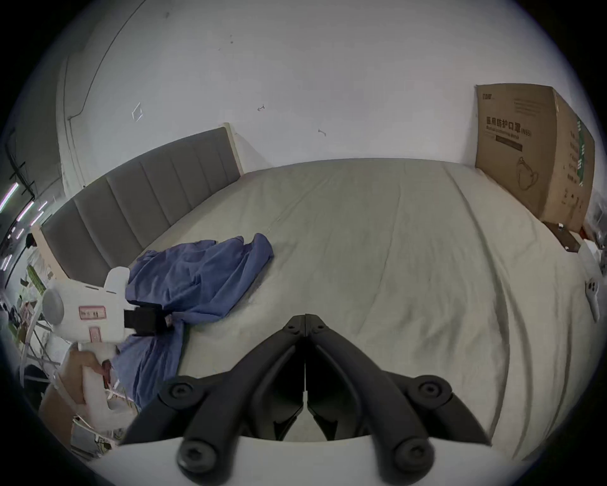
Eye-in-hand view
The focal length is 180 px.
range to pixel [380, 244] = 318 mm
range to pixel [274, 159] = 1047 mm
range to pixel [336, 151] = 917 mm
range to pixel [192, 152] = 721 mm
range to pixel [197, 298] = 275 mm
